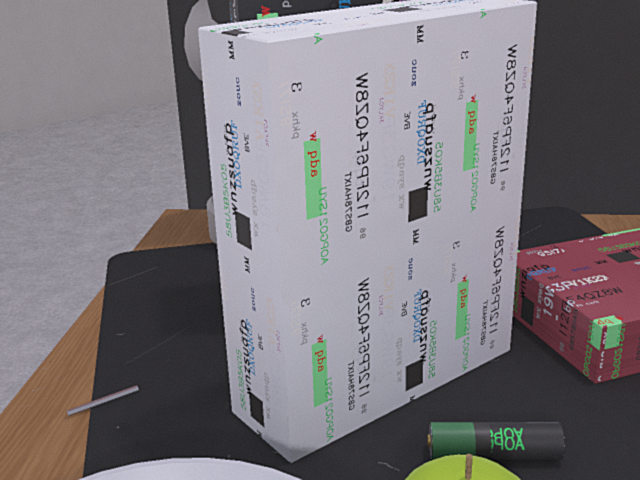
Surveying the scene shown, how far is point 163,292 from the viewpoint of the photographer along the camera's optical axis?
22.66 inches

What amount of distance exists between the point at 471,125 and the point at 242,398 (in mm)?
189

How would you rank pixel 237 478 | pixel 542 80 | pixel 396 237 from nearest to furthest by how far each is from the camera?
pixel 237 478 → pixel 396 237 → pixel 542 80

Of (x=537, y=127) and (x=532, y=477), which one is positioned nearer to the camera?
(x=532, y=477)

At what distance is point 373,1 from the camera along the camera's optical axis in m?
0.45

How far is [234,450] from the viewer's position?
15.98 inches

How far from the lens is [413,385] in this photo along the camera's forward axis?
1.434ft

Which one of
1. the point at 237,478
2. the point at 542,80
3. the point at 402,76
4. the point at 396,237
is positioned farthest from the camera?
the point at 542,80

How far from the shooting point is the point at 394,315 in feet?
1.34

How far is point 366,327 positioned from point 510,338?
12.8cm

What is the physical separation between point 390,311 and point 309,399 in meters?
0.06

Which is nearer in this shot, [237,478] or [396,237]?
[237,478]

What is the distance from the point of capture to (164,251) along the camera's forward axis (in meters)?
0.65

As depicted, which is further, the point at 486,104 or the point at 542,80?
the point at 542,80

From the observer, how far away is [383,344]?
0.41 metres

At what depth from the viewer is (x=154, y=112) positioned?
3756mm

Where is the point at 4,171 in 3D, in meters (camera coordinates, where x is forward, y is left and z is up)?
(2.964, 1.204, 0.261)

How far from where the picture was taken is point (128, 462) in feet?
1.31

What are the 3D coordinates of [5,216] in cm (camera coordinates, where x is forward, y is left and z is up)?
(252.2, 102.2, 7.6)

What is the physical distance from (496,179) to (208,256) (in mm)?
282

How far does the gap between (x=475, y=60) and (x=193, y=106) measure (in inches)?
18.63

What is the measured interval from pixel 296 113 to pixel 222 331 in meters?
0.23

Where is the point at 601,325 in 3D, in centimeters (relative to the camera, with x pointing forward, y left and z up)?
(43.7, -15.8, -4.8)
